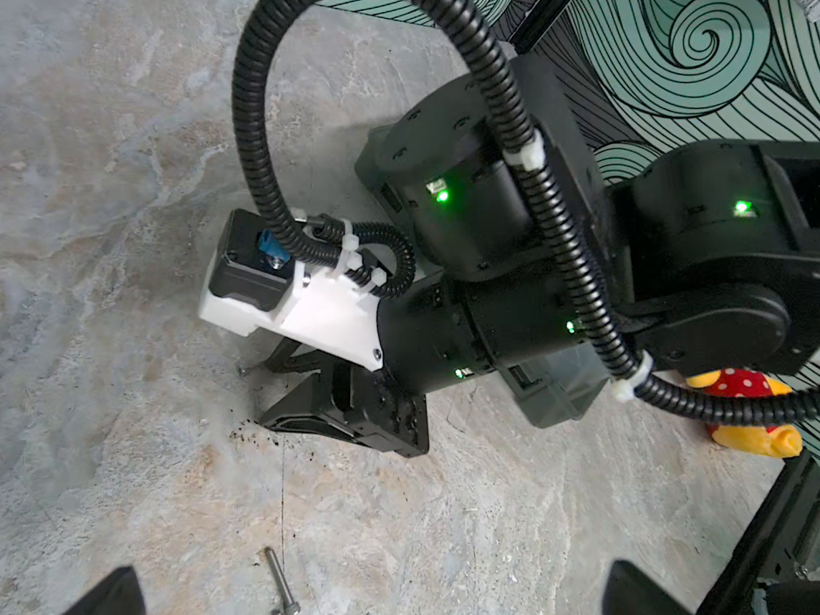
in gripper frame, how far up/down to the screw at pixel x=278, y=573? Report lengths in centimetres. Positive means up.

-16.7

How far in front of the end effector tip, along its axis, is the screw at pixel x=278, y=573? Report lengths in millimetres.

121

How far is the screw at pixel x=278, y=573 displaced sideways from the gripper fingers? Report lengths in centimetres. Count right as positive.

-5.7

